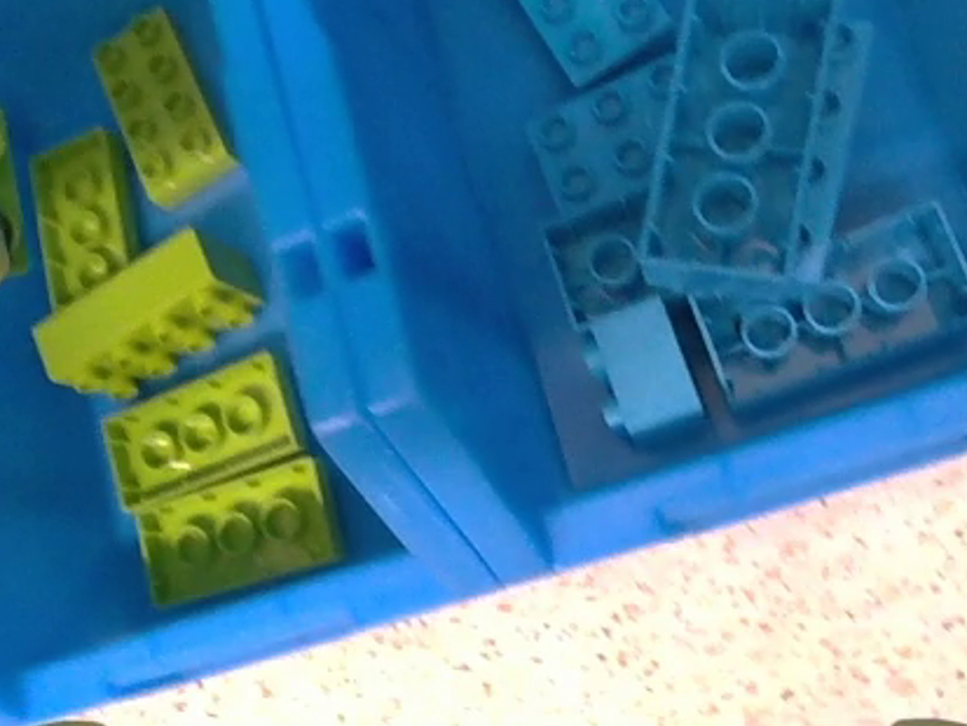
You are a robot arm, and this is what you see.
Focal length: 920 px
Looking at the picture, what's the actual width of the yellow-green lego at (x=179, y=148)?
~3.0 cm
Depth of the yellow-green lego at (x=179, y=148) from the viewer?
~30.0 cm
